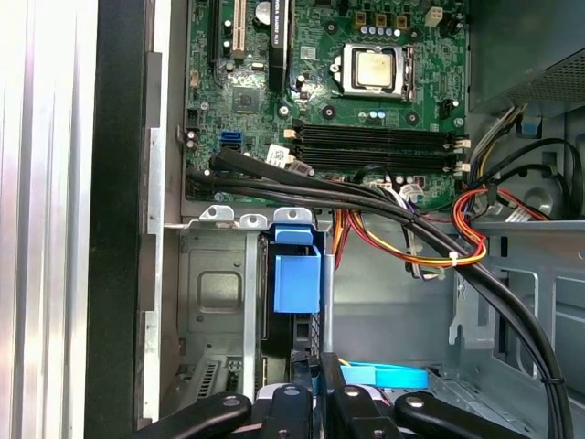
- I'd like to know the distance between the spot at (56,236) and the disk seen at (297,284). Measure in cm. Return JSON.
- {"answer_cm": 24.8}
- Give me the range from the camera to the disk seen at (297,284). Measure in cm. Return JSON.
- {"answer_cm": 16.5}
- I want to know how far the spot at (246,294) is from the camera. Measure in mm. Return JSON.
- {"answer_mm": 167}
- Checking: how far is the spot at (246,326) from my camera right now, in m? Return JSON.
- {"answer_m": 0.167}
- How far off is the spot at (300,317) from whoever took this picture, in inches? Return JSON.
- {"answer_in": 6.7}
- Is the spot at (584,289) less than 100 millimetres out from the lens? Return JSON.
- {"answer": false}
